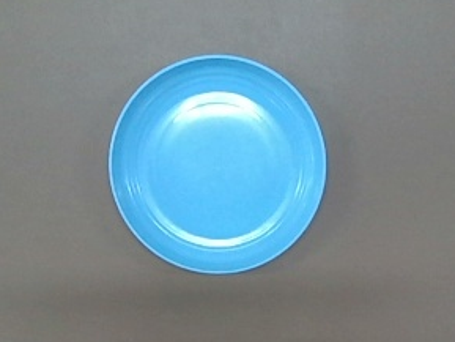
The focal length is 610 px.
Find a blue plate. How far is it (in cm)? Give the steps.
Location: (216, 148)
Edges: (217, 55), (217, 273)
Apparent size = 273 - 55 = 218 px
True size: about 19.7 cm
Depth = focal length * true size / apparent size = 610 * 19.7 / 218 = 55.1 cm
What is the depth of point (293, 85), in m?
0.57
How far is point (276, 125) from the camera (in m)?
0.56
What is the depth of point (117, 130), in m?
0.55
